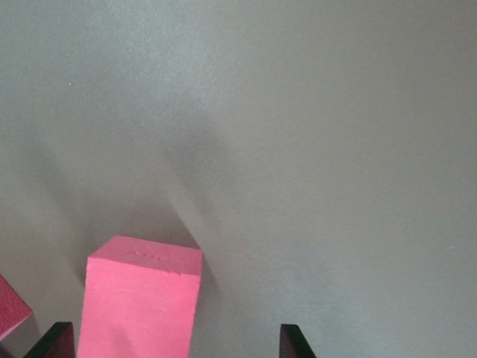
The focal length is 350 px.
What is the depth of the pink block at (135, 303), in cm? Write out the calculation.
Real size ≈ 6.0 cm
Opposite edges: (85, 295), (193, 312)
Apparent size = √((193 − 85)² + (312 − 295)²) = 109 px
Depth = focal length × real size / apparent size = 350 × 6.0 / 109 = 19.3 cm
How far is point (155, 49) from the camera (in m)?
0.23
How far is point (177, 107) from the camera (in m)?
0.23
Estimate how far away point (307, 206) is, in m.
0.24
